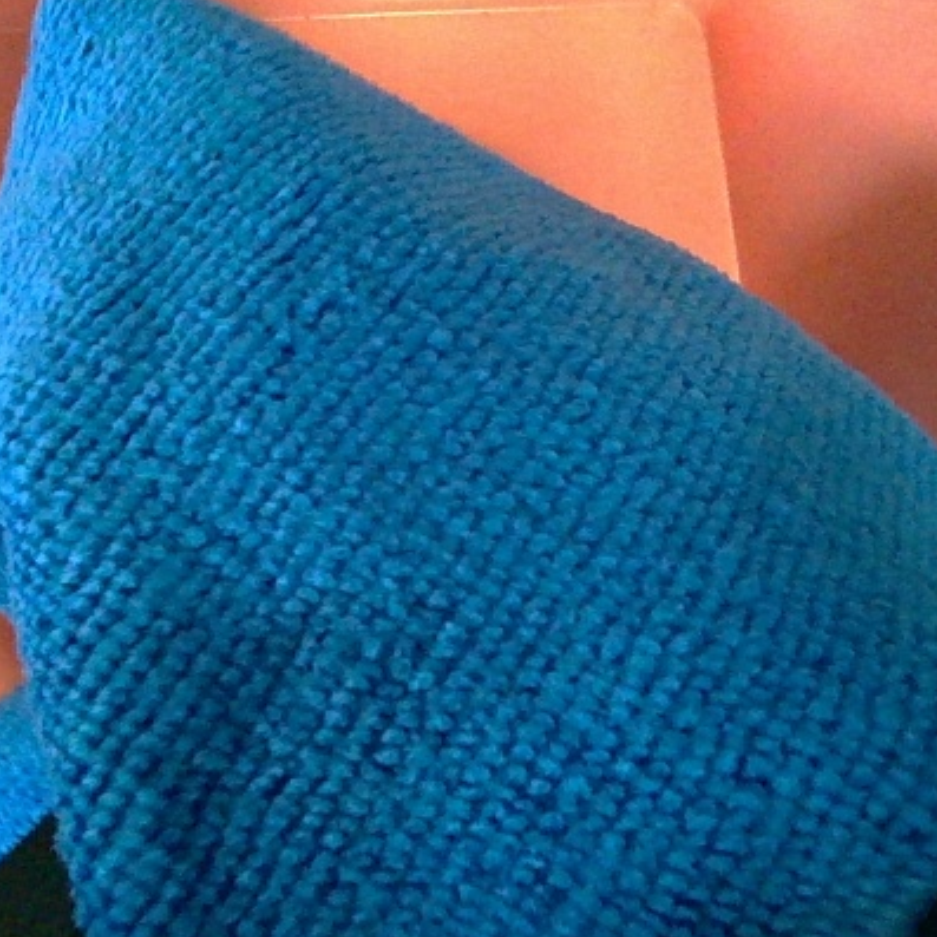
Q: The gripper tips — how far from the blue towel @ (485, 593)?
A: 3.7cm
